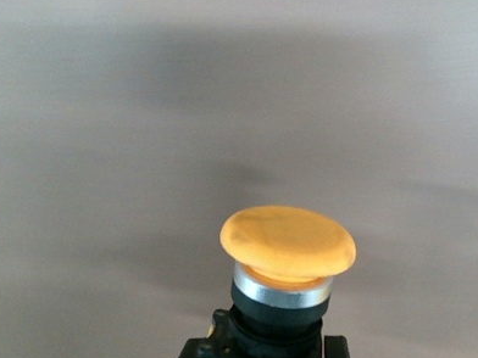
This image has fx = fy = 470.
Operator: Give me a length estimate for the yellow-capped button @ (295, 247).
[A] 3.7 centimeters [B] 5.9 centimeters
Robot: [A]
Operator: Checking: how far is the yellow-capped button @ (295, 247) from my camera right now?
[A] 12.9 centimeters [B] 6.8 centimeters
Robot: [A]
